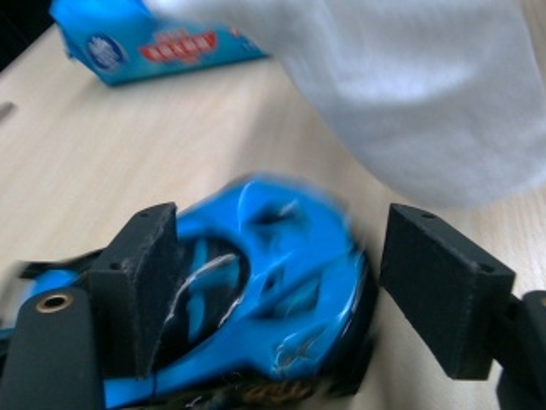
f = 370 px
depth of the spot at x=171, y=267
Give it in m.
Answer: Roughly 0.092 m
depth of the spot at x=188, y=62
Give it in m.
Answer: Roughly 0.266 m
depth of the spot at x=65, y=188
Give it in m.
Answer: Roughly 0.233 m
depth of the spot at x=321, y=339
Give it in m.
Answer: Roughly 0.107 m
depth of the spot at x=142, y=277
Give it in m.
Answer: Roughly 0.070 m
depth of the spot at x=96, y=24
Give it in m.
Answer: Roughly 0.256 m
